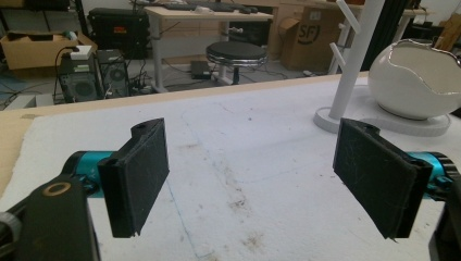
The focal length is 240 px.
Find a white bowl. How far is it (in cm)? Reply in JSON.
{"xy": [418, 95], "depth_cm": 32.8}
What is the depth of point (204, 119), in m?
0.343
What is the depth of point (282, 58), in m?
2.851
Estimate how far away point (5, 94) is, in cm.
168.6
